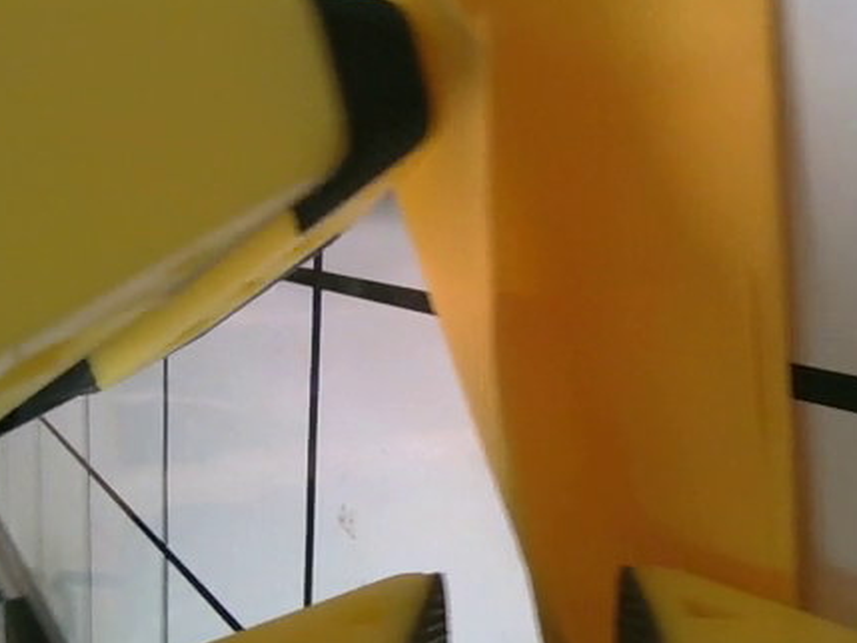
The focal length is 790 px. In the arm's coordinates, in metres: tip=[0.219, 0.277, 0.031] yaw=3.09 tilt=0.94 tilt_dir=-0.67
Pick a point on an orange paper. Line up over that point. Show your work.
Orange paper: at (638, 232)
Going straight down, the gripper lands at: (621, 582)
Gap right in the picture ≈ 0.004 m
Gap up in the picture ≈ 0.045 m
Picture right, in the arm's axes = (cos(yaw), sin(yaw)) = (cos(3.09), sin(3.09)) = (-0.999, 0.052)
Picture up, in the arm's axes = (-sin(yaw), cos(yaw)) = (-0.052, -0.999)
Move = gap right · picture right + gap up · picture up = 0.004 · (-0.999, 0.052) + 0.045 · (-0.052, -0.999) = (-0.006, -0.045) m
Goal = tip + move = (0.219, 0.277) + (-0.006, -0.045) = (0.213, 0.232) m
Distance to move = √((-0.006)² + (-0.045)²) = 0.045 m
Already lined up (within 0.02 m)? 0.045 ≥ 0.02, so no
